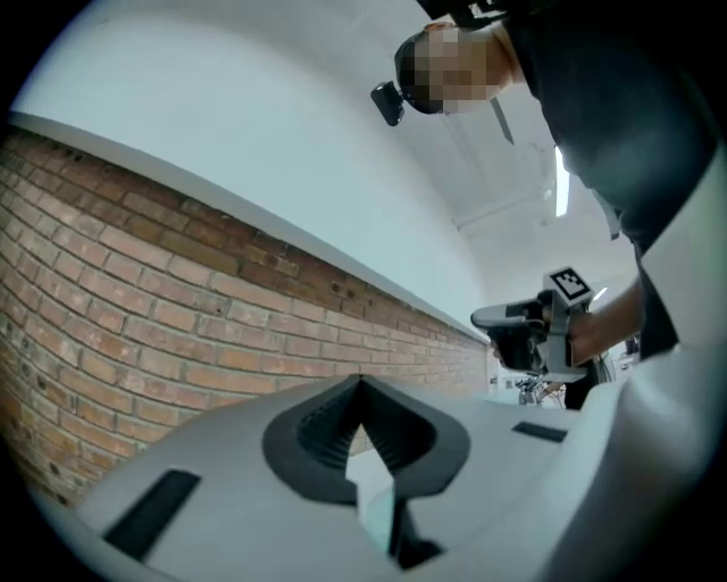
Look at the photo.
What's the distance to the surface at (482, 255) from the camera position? 269.9 cm, roughly.
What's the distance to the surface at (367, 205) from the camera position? 65.3 cm, roughly.
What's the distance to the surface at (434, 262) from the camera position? 103.5 cm, roughly.
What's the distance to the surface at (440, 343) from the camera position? 117.5 cm, roughly.
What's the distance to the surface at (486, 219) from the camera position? 185.2 cm, roughly.
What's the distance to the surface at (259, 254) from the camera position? 46.7 cm, roughly.
